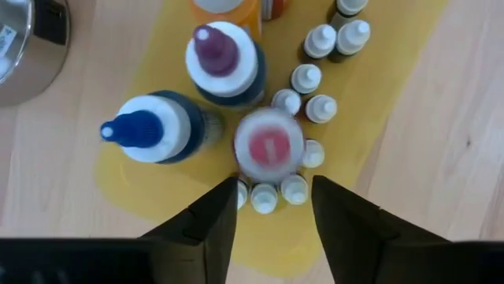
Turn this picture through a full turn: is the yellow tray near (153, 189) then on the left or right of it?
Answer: left
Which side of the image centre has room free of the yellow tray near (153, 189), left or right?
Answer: right
